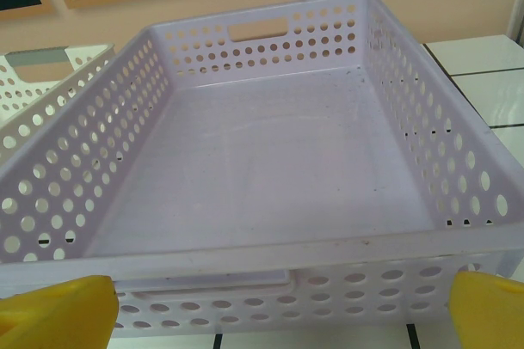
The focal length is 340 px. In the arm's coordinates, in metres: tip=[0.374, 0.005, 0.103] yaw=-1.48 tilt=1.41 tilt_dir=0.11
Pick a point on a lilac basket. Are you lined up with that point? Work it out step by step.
Lilac basket: at (257, 34)
Where the gripper would land if it went straight down: below the image
Error right in the image ≈ -0.025 m
Error up in the image ≈ 0.347 m
Image right, in the arm's axes = (cos(yaw), sin(yaw)) = (cos(-1.48), sin(-1.48)) = (0.091, -0.996)
Image up, in the arm's axes = (-sin(yaw), cos(yaw)) = (0.996, 0.091)
Move = error right · image right + error up · image up = -0.025 · (0.091, -0.996) + 0.347 · (0.996, 0.091) = (0.343, 0.056) m
Goal = tip + move = (0.374, 0.005) + (0.343, 0.056) = (0.717, 0.061) m
Distance to move = √(0.343² + 0.056²) = 0.348 m
Lined up (within 0.02 m)? 0.348 ≥ 0.02, so no
